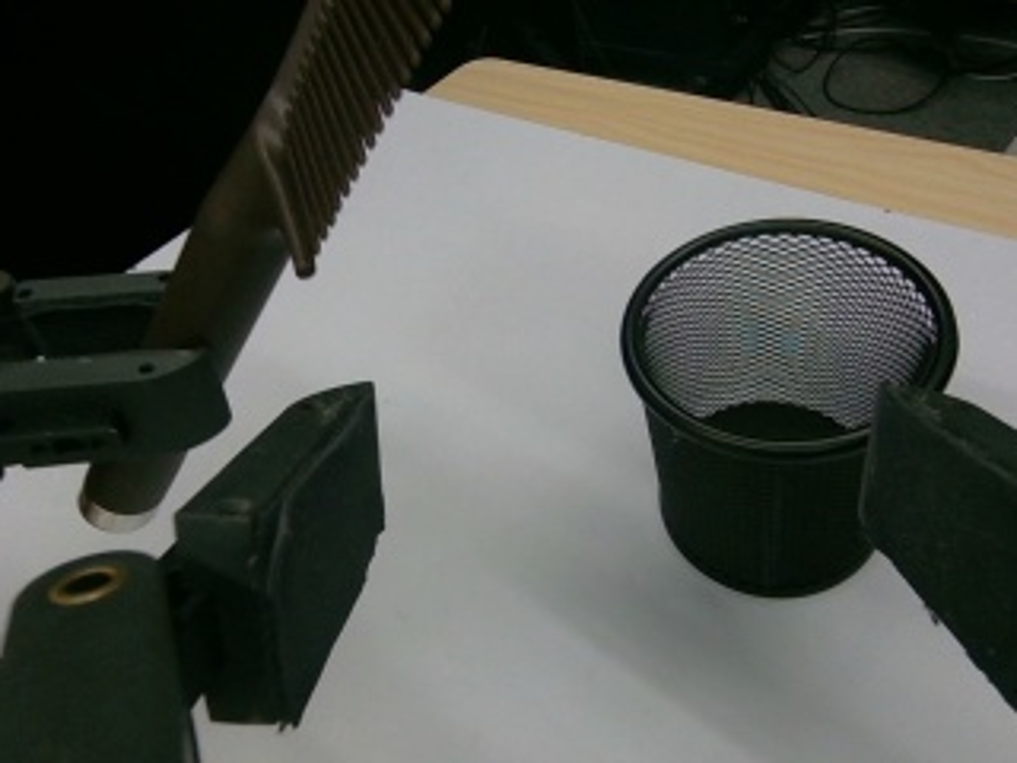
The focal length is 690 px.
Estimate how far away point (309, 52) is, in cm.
11.4
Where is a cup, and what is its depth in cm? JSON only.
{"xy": [789, 313], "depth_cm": 24.3}
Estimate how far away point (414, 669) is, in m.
0.250
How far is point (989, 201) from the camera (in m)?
0.374
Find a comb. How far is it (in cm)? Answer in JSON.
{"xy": [268, 208], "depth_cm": 12.4}
